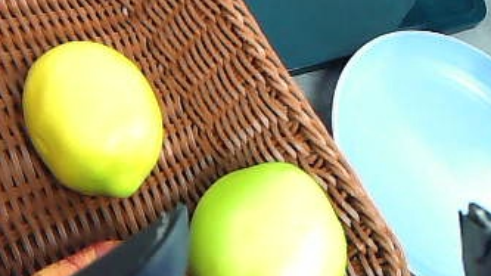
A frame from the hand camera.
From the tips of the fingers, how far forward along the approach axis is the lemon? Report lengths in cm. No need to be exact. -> 15
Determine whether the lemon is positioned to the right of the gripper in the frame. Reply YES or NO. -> NO.
